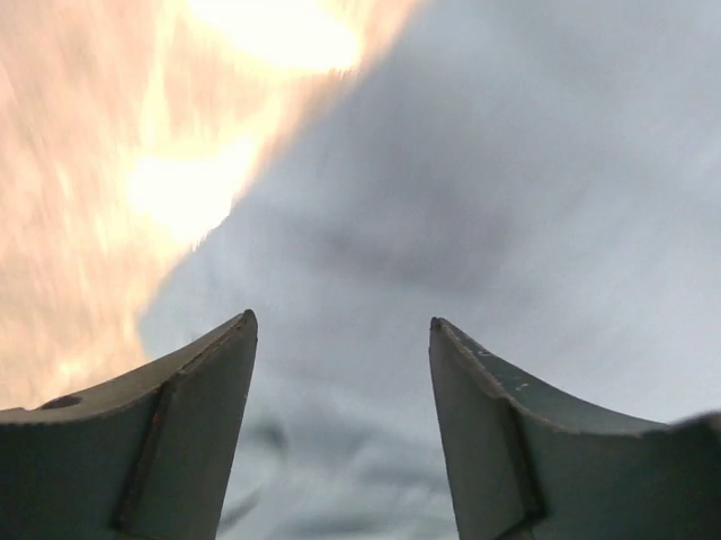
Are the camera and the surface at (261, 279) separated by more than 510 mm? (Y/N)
N

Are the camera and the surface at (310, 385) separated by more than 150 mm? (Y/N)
Y

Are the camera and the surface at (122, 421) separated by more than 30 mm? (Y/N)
Y

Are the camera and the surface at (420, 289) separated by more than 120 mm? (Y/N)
Y

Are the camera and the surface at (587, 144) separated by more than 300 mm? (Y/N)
N

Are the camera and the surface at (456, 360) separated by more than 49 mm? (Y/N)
Y

